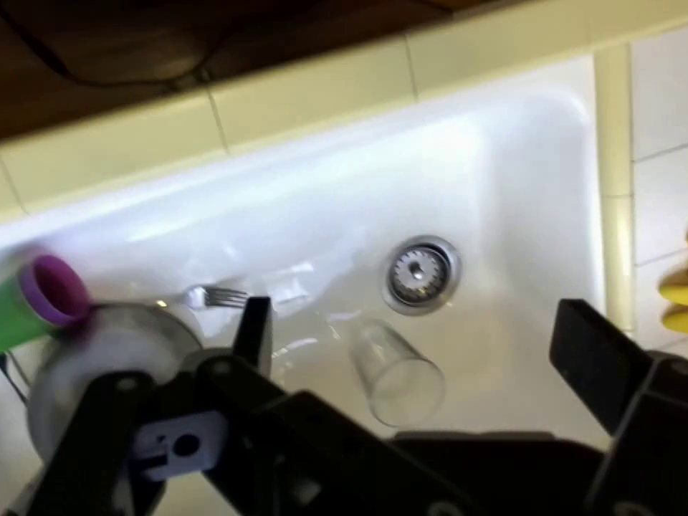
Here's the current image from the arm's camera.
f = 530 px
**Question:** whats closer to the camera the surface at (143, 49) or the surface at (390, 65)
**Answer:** the surface at (390, 65)

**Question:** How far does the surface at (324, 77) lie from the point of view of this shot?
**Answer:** 407 millimetres

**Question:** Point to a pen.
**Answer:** not in frame

